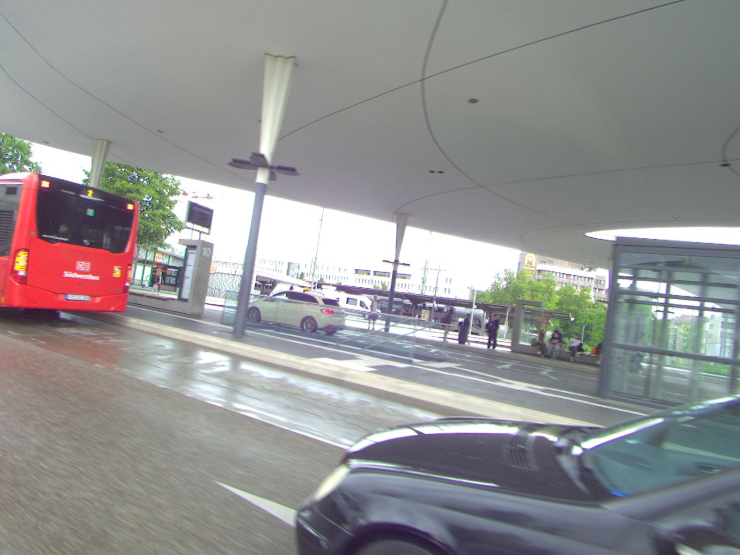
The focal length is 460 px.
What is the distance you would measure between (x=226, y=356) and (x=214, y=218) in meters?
8.78

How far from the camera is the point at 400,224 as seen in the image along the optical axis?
88.7ft

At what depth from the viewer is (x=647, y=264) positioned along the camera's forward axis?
10962mm

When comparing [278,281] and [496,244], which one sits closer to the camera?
[496,244]

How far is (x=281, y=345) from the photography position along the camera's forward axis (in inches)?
413

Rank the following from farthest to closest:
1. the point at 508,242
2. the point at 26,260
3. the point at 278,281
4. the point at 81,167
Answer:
the point at 278,281 > the point at 81,167 > the point at 508,242 > the point at 26,260

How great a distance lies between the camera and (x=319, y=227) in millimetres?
53403

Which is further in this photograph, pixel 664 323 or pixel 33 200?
pixel 664 323

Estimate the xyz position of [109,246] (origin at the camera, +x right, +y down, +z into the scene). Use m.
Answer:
(-6.01, -0.69, 10.22)

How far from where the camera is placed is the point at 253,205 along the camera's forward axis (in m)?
11.4

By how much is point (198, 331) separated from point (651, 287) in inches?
382

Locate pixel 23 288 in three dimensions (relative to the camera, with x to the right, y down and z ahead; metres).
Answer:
(-6.87, 0.20, 8.64)

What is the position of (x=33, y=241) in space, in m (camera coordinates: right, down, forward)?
(-6.71, -0.69, 8.71)

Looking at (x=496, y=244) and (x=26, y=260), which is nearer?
(x=26, y=260)

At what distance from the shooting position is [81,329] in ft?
31.1

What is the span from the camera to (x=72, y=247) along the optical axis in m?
9.36

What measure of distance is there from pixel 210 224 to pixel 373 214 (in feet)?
43.7

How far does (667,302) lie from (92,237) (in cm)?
1306

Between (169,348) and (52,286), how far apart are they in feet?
9.74

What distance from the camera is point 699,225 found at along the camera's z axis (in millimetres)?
21306

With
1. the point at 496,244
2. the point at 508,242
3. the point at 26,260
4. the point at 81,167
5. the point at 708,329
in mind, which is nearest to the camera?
the point at 26,260

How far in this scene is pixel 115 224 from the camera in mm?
10276

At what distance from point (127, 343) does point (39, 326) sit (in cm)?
228
